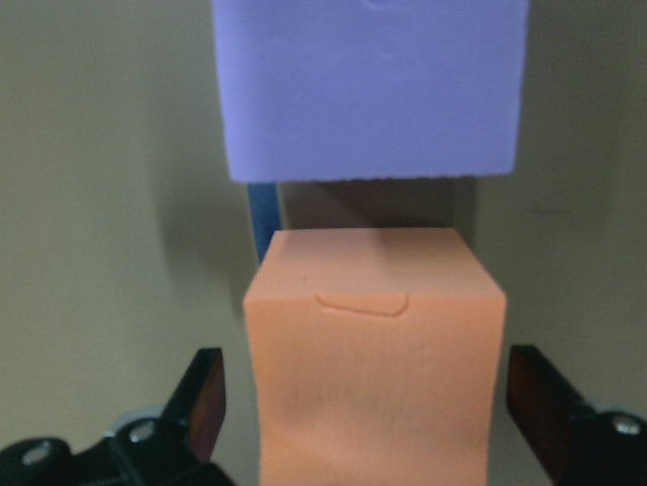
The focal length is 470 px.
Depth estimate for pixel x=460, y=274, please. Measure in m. 0.118 m
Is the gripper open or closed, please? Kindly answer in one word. Open
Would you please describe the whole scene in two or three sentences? An orange block with a small curved mark near its top edge sits in the lower middle of the view, with a dark gripper finger on either side. Above it in the picture is a purple block, and a narrow blue strip is visible near the gap between the two. The background is a plain greyish-beige surface with soft shadows.
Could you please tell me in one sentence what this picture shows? It shows an orange block between two dark gripper fingers, with a purple block just beyond it on a plain, light surface.
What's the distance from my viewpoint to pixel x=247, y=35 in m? 0.082 m
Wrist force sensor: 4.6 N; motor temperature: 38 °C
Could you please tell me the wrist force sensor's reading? It reads 4.6 N.
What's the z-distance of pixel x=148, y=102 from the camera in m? 0.152 m
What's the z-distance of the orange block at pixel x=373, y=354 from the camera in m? 0.111 m
